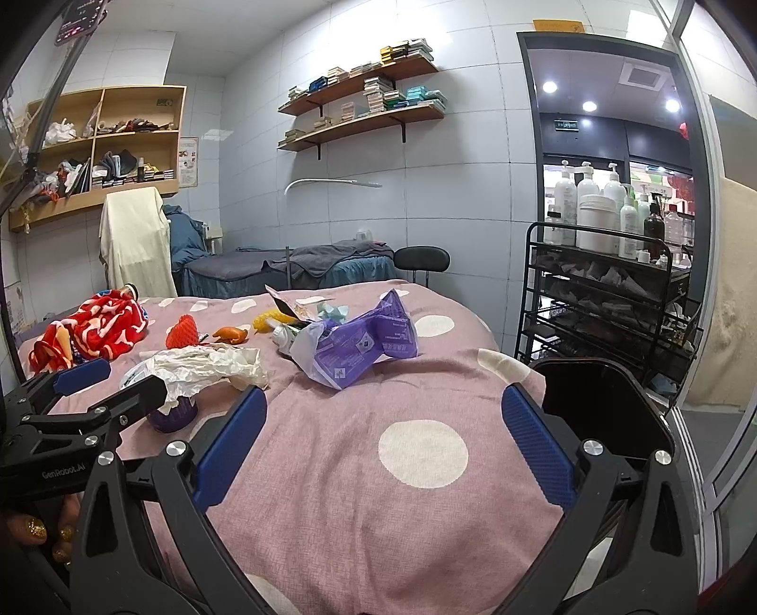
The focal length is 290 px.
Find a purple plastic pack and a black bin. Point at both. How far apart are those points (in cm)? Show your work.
Purple plastic pack: pixel (335, 353), depth: about 31.0 cm
Black bin: pixel (595, 396), depth: about 41.9 cm
Gap across the image: about 46.4 cm
Depth gap = 41.9 - 31.0 = 10.9 cm
Distance = sqrt(gap across the image^2 + depth gap^2) = sqrt(46.4^2 + 10.9^2) = 47.7 cm
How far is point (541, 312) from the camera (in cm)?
83.1
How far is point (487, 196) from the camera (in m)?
1.320
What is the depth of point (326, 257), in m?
1.222
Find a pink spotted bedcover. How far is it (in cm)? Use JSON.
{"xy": [390, 494], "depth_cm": 16.1}
